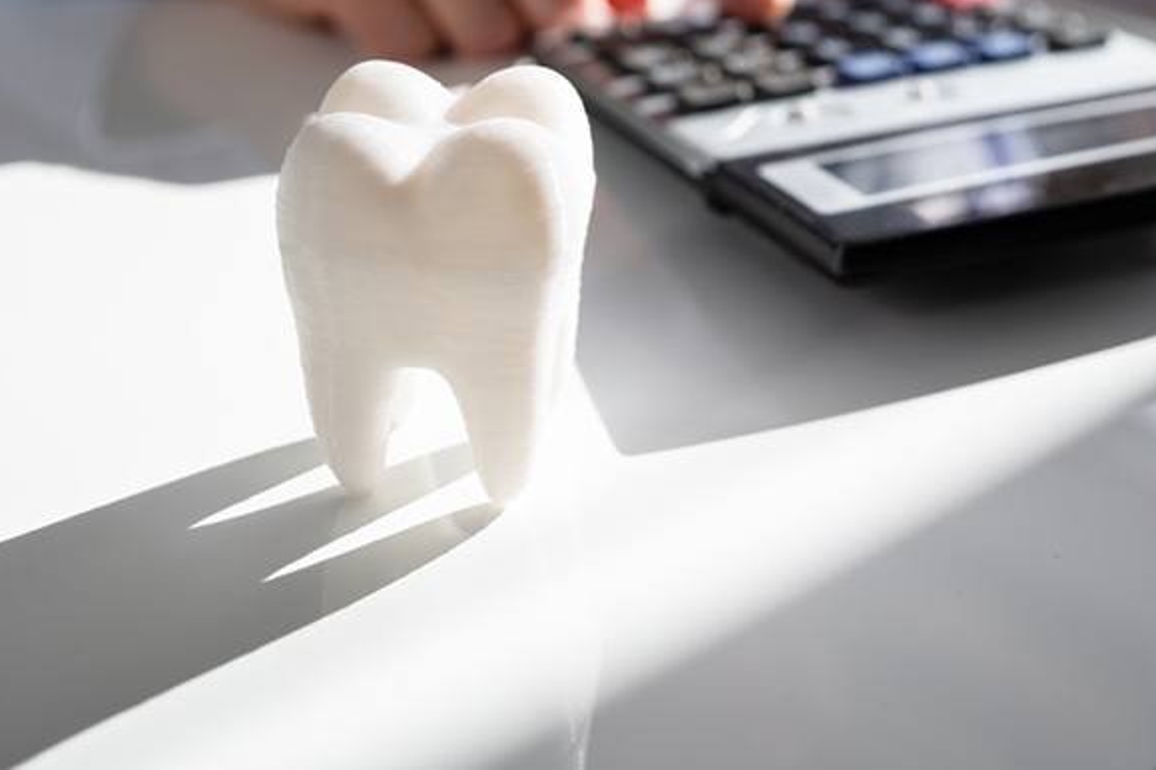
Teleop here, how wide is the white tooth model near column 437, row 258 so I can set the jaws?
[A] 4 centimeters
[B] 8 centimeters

[A]

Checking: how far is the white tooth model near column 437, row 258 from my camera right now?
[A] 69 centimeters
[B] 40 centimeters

[B]

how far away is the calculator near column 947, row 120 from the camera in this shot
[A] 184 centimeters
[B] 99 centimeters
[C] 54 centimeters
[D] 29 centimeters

[C]

